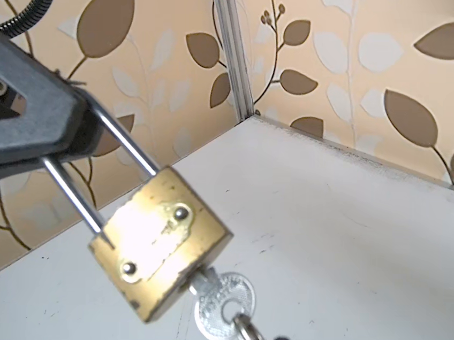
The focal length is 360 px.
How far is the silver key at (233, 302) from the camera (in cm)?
9.3
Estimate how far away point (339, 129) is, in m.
0.743
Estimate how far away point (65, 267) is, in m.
0.558
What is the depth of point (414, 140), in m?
0.629
